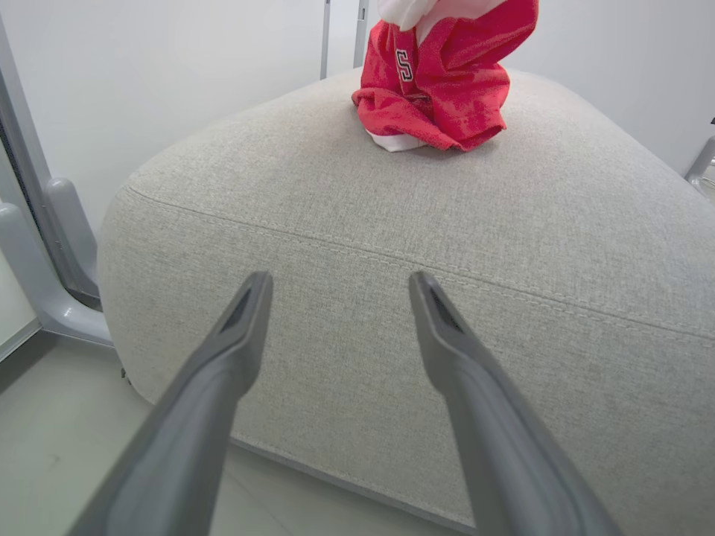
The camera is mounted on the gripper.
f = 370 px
Query: Need depth of pixel <480, 98> from the camera. Report lengths in centimetres. A rough figure will do. Number only.
Result: 29
Query: What's the spatial distance between the floor at <24, 417> and the seat at <472, 187>, in centimetres? A rough figure will do. Number only.
Result: 60
Query: Does the camera see the seat at <472, 187> at a greater distance than the floor at <24, 417>?
Result: No
Query: Range to the clothing at <430, 97>, in centimetres? A rough figure will do. Number only.
Result: 29
Query: Check if pixel <320, 199> is closer to camera than pixel <115, 27>.
Result: Yes
Query: Is the separation between pixel <319, 417> and the camera under 70 cm?
Result: Yes
